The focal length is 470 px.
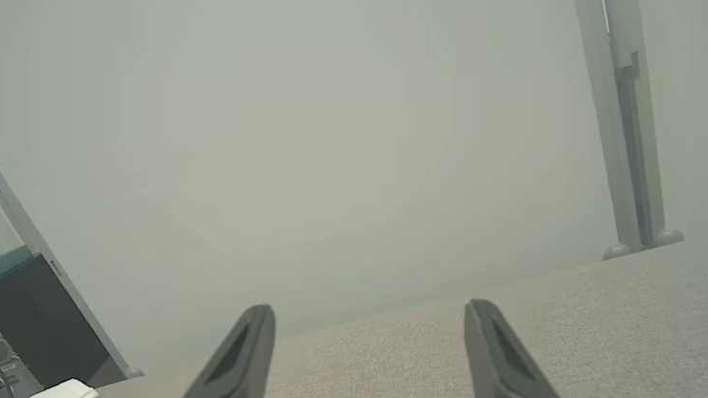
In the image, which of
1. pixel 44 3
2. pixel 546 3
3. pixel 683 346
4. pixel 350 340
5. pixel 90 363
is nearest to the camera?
pixel 683 346

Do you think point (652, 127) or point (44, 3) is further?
point (44, 3)

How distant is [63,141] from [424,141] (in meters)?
0.574

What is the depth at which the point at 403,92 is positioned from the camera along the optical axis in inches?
26.78

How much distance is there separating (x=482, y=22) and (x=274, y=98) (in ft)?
0.971

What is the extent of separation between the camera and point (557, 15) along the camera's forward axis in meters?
0.623

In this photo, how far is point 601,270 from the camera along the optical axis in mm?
414

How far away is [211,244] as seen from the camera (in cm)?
80.2

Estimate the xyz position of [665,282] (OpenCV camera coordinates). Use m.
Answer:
(0.243, 0.064, 0.360)

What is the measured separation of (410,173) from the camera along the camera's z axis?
0.709 m

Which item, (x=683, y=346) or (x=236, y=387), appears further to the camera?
(x=683, y=346)

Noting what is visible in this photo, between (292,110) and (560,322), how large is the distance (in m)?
0.490

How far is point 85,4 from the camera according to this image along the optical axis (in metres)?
0.720

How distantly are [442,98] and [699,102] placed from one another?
1.074 feet

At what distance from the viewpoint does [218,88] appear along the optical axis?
0.723 metres

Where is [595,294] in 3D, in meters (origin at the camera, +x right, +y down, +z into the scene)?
(0.196, 0.077, 0.375)

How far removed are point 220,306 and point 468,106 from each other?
53.2 cm

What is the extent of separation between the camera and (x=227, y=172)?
2.488 ft

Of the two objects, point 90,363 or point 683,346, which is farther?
point 90,363

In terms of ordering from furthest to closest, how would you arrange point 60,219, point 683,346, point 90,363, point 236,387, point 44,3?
point 90,363, point 60,219, point 44,3, point 683,346, point 236,387

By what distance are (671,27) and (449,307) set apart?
0.455 m

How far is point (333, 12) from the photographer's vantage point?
66.9 cm

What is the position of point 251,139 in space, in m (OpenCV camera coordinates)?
(-0.153, -0.086, 0.737)
